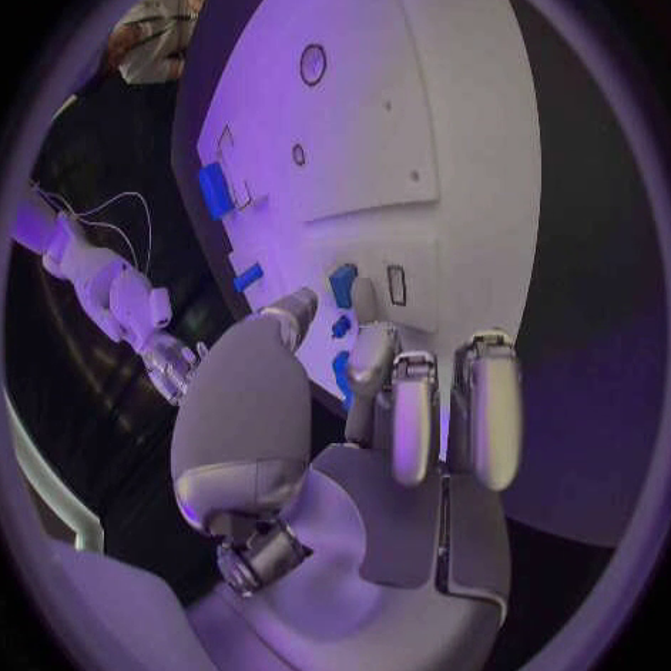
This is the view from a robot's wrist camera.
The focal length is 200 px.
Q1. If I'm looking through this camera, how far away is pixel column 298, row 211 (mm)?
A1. About 143 millimeters.

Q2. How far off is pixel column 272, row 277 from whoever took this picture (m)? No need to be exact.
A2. It's roughly 0.24 meters from the lens.

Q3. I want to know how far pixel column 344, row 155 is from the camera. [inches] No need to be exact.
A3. It's 4 inches away.

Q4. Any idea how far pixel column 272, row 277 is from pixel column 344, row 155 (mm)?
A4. Roughly 168 millimeters.

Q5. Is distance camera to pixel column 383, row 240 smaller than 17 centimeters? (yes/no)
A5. Yes

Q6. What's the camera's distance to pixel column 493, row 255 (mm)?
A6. Pixel column 493, row 255 sits about 73 millimeters away.

